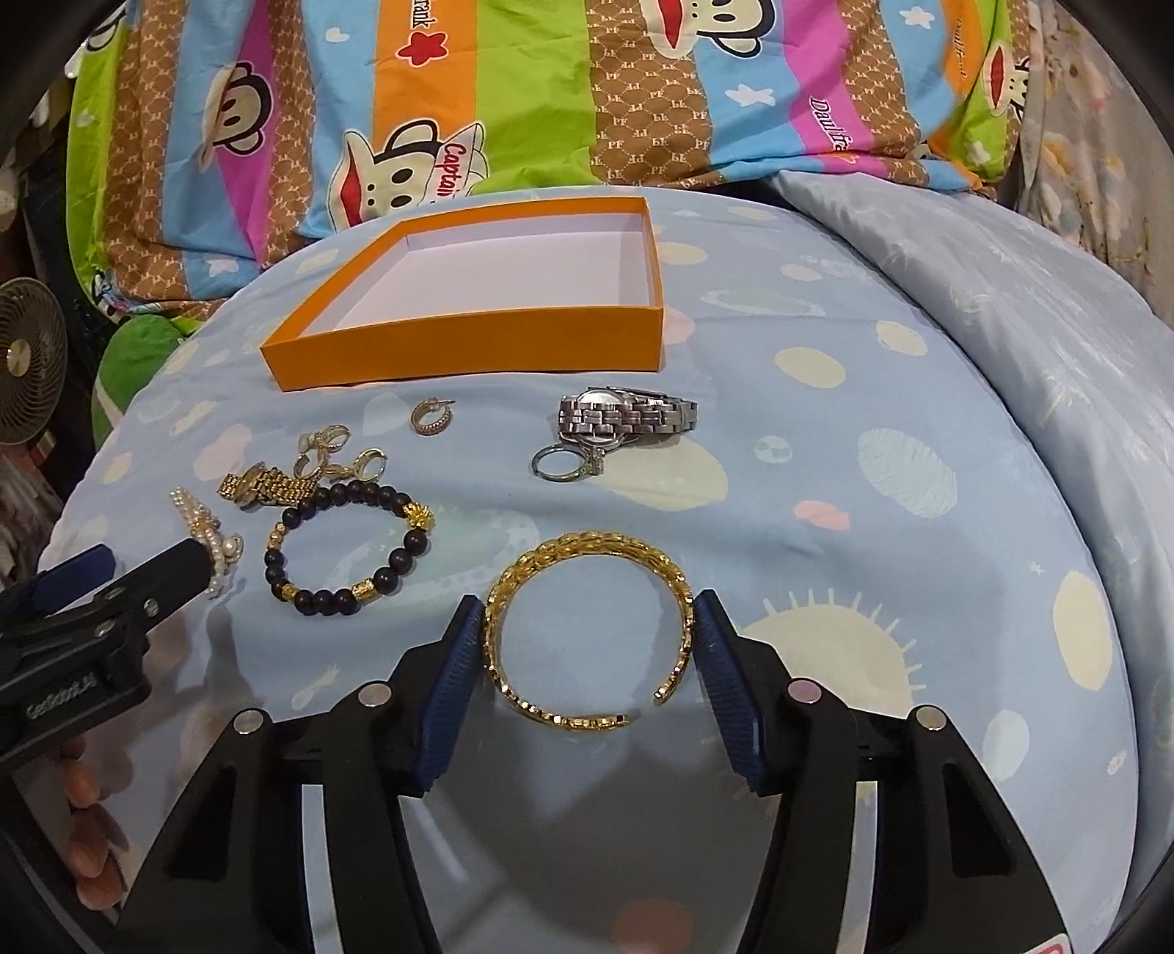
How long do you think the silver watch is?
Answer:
Measured along its longest side, the silver watch is about 5.0 cm.
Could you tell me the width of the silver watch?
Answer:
The physical width of the silver watch comes out to 2.0 cm.
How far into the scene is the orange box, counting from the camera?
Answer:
Looking through the camera, the orange box is about 25.9 cm away.
